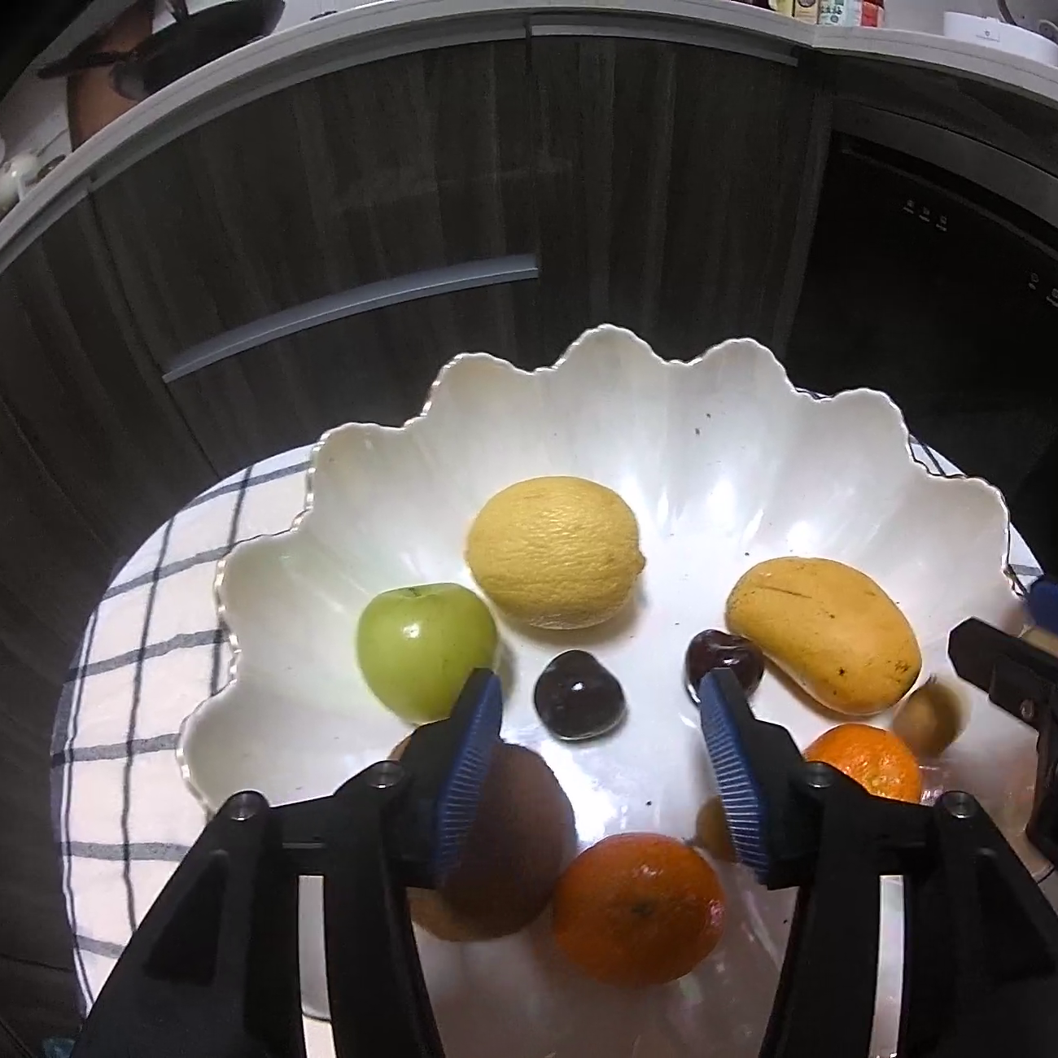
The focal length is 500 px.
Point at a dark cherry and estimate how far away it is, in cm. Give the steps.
Pixel: (579, 694)
Opposite edges: (545, 668), (610, 733)
Size in the image = √((610 - 545)² + (733 - 668)²) = 92 px
True size ≈ 3.1 cm
Distance from the camera = focal length · true size / size in the image = 500 · 3.1 / 92 = 16.8 cm
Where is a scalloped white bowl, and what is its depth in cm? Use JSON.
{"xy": [957, 522], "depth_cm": 16.1}
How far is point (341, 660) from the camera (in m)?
0.159
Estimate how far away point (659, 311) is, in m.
0.690
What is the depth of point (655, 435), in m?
0.221
